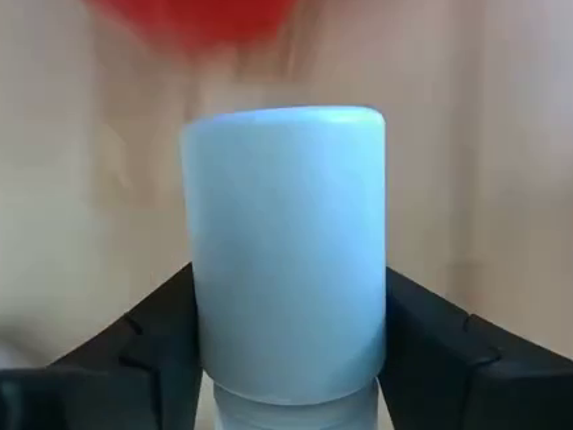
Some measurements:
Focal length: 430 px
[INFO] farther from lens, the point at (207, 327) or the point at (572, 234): The point at (572, 234)
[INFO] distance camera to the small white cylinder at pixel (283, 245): 0.071 m
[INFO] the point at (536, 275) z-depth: 0.160 m
